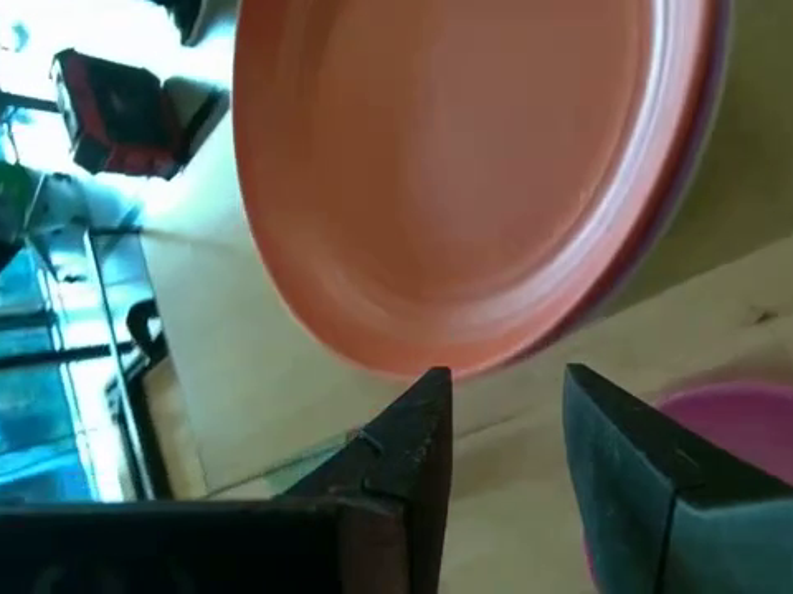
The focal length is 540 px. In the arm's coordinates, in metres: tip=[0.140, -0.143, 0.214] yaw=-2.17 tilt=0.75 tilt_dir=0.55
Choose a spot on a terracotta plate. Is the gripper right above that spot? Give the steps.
Terracotta plate: pixel (465, 126)
Spot straight below the gripper: (758, 307)
Gap right in the picture ~ -0.056 m
Gap up in the picture ~ 0.070 m
Picture right, in the arm's axes = (cos(yaw), sin(yaw)) = (cos(-2.17), sin(-2.17)) = (-0.564, -0.826)
Picture up, in the arm's axes = (-sin(yaw), cos(yaw)) = (0.826, -0.564)
Move = gap right * picture right + gap up * picture up = -0.056 * (-0.564, -0.826) + 0.070 * (0.826, -0.564) = (0.089, 0.007) m
Target = tip + move = (0.140, -0.143) + (0.089, 0.007) = (0.229, -0.136) m
Distance to move = sqrt(0.089**2 + 0.007**2) = 0.089 m
Lined up (within 0.02 m)? 0.089 >= 0.02, so no
